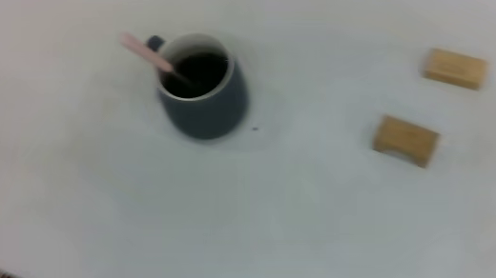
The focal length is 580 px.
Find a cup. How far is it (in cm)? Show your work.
Location: (204, 94)
Endpoints: (188, 34), (213, 138)
Apparent span = sqrt((213 - 188)^2 + (138 - 34)^2) = 107 px
Real span: about 10.9 cm
Distance = focal length * real span / apparent span = 580 * 10.9 / 107 = 59.1 cm
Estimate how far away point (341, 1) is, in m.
0.675
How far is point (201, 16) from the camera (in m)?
0.688
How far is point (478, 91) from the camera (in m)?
0.624
